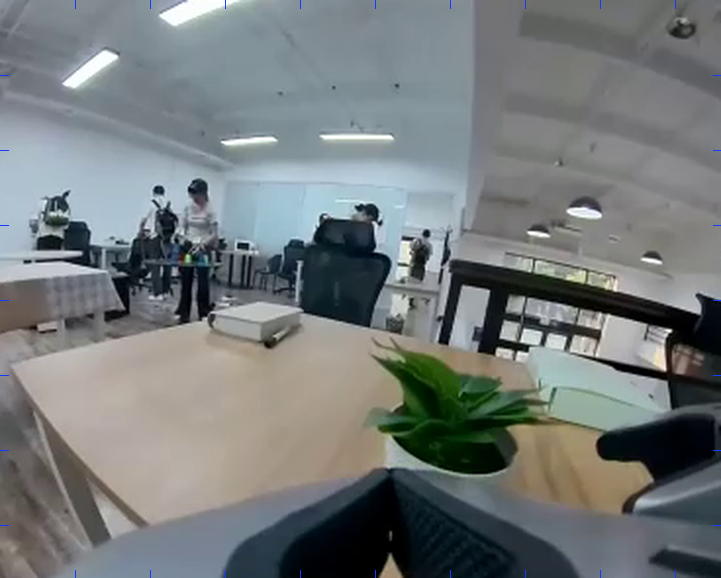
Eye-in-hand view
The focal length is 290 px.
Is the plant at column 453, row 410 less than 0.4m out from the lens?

yes

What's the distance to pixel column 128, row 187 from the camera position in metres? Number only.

4.43

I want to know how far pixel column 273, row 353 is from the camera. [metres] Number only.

0.59

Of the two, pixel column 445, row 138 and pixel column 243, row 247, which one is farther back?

pixel column 243, row 247

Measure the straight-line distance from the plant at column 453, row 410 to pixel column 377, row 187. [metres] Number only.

5.70

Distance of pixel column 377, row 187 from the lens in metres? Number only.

5.51

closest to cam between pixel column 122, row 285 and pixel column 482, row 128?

pixel column 482, row 128

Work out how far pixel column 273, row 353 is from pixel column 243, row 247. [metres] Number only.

5.89

